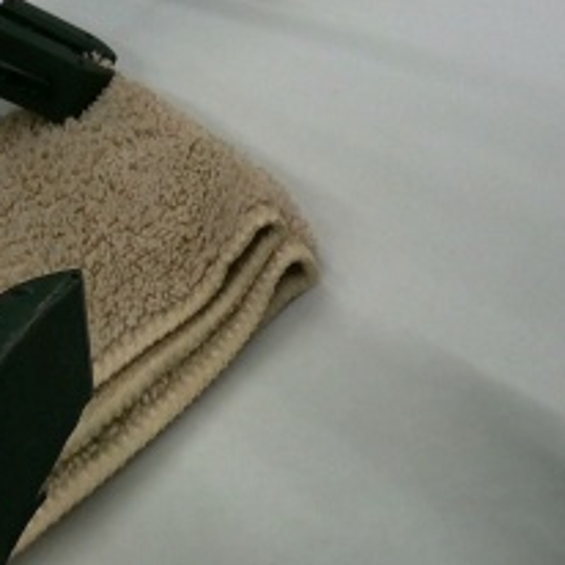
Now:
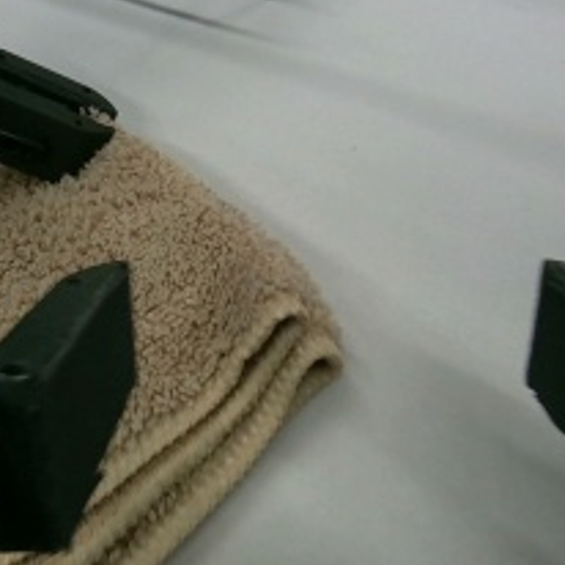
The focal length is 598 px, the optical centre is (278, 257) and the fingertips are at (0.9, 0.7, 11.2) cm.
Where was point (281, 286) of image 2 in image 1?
[262, 199]
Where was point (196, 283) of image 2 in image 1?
[187, 203]
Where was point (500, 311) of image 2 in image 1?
[465, 227]
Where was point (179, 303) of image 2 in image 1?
[171, 220]
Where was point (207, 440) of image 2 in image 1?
[194, 335]
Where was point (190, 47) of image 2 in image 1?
[188, 7]
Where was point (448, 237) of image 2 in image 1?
[420, 165]
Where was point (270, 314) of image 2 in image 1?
[251, 222]
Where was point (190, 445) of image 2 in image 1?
[179, 340]
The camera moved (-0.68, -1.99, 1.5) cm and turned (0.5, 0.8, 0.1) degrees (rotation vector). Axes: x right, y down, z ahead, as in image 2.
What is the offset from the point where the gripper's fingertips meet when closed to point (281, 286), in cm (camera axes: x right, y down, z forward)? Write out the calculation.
In image 1: (262, 199)
Lens distortion: small
With the camera's turn undone = (262, 199) rotated by (-0.5, -0.8, -0.1) degrees = (254, 204)
Shift in y = 204 - 286 = -82 px
Pixels from centre = 204 - 257 = -53 px
Depth = (focal length * move down - pixels from centre * move ahead) / shift = (598 * (-1.99) - (-53) * 1.5) / (-82) = (-1190.02 - (-79.5)) / (-82) = -1110.52 / (-82) = 13.5 cm
Right of the camera = (x - centre x) * depth / focal length = (281 - 278) * 13.5 / 598 = 0.1 cm
Down from the camera = (y - centre y) * depth / focal length = (286 - 257) * 13.5 / 598 = 0.7 cm
From the fingertips = (right, down, depth) - fingertips = (0.1, 0.7, 13.5) - (0.9, 0.7, 11.2) = (-0.8, 0.0, 2.3) cm
Between the fingers? no
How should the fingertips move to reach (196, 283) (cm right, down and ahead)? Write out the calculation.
In image 1: (187, 203)
Lens distortion: small
With the camera's turn undone = (187, 203) rotated by (-0.5, -0.8, -0.1) degrees = (178, 208)
Shift in y = 208 - 283 = -75 px
Pixels from centre = 208 - 257 = -49 px
Depth = (focal length * move down - pixels from centre * move ahead) / shift = (598 * (-1.99) - (-49) * 1.5) / (-75) = (-1190.02 - (-73.5)) / (-75) = -1116.52 / (-75) = 14.9 cm
Right of the camera = (x - centre x) * depth / focal length = (196 - 278) * 14.9 / 598 = -2.0 cm
Down from the camera = (y - centre y) * depth / focal length = (283 - 257) * 14.9 / 598 = 0.6 cm
From the fingertips = (right, down, depth) - fingertips = (-2.0, 0.6, 14.9) - (0.9, 0.7, 11.2) = (-2.9, -0.1, 3.7) cm
Between the fingers? no
